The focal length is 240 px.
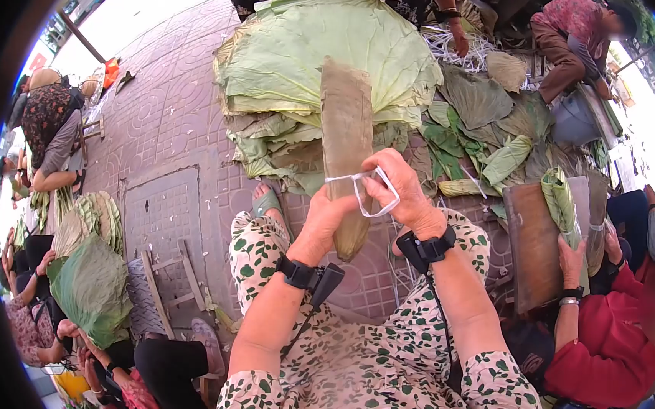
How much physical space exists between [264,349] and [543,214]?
2.366 feet

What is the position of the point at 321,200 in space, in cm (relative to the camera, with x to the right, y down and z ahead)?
(-0.9, -0.6, 35.5)

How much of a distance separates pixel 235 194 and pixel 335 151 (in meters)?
0.571

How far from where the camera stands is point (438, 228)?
0.303 meters

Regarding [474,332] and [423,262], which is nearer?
[474,332]

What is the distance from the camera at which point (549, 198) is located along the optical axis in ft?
1.369

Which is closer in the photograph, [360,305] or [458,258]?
[458,258]

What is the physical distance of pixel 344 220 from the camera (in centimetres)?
35.0

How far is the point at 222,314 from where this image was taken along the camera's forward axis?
73.2 cm

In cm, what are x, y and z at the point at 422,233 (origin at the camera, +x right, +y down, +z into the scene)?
(13.4, 4.0, 31.4)

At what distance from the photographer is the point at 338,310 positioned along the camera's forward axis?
70.4 cm

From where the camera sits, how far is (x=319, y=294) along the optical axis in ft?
1.118

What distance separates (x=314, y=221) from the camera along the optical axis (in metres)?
0.328

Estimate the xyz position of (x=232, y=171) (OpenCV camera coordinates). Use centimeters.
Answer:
(-35.2, -12.4, 81.9)

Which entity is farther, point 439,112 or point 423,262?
point 439,112

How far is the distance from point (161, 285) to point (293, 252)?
825 mm

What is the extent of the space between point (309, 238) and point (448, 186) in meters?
0.623

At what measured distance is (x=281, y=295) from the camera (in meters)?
0.312

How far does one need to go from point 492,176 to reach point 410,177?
0.620 metres

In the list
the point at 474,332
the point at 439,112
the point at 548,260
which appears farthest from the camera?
the point at 439,112

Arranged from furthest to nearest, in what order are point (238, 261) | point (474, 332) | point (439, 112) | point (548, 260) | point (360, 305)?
1. point (439, 112)
2. point (360, 305)
3. point (548, 260)
4. point (238, 261)
5. point (474, 332)

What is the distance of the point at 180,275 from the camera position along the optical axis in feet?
2.541

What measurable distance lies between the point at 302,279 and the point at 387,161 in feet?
0.664
